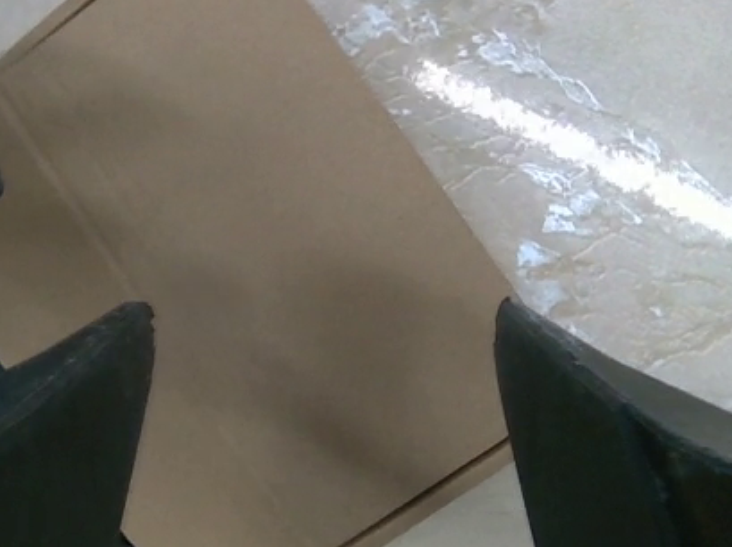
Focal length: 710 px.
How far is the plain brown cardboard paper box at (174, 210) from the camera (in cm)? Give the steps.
True span: about 18.0 cm
Opposite edges: (41, 24), (403, 528)
Span in pixels = sqrt((403 - 41)^2 + (528 - 24)^2) = 621 px
Depth = focal length * true span / span in pixels = 710 * 18.0 / 621 = 20.6 cm
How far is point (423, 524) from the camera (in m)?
0.254
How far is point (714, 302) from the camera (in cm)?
23.7
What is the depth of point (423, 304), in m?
0.197
